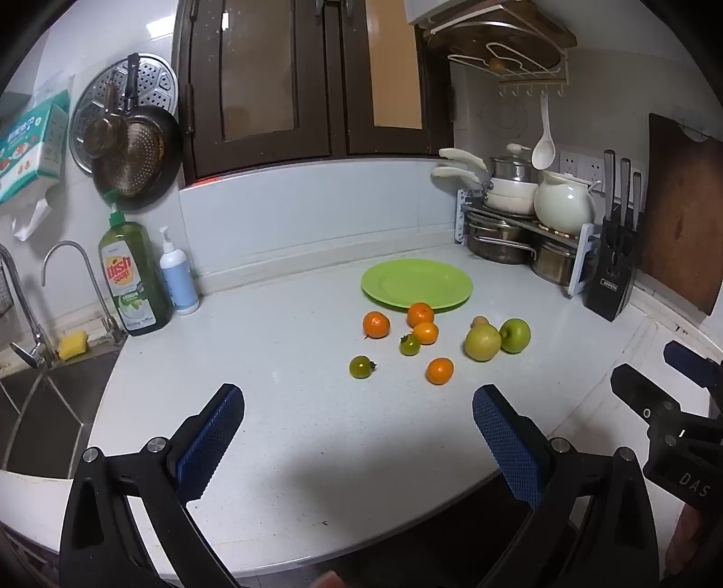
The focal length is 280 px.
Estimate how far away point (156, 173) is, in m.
0.39
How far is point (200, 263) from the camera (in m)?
0.55
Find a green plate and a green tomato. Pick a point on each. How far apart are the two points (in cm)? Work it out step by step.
Green plate: at (400, 282), depth: about 55.8 cm
Green tomato: at (362, 366), depth: about 33.3 cm
Gap in the image plane: about 14.5 cm
Depth gap = 55.8 - 33.3 = 22.5 cm
Distance = sqrt(gap in the image plane^2 + depth gap^2) = sqrt(14.5^2 + 22.5^2) = 26.8 cm
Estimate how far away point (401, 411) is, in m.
0.29
